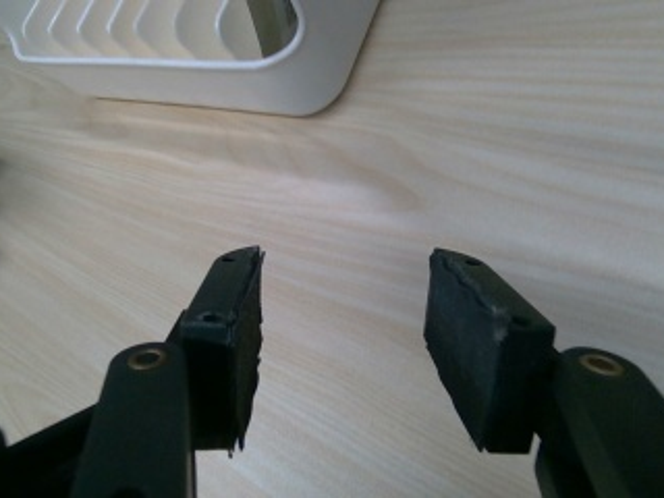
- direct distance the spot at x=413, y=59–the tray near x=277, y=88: 69 millimeters.
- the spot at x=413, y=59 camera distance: 218 millimeters.
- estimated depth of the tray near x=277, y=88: 198 millimeters.
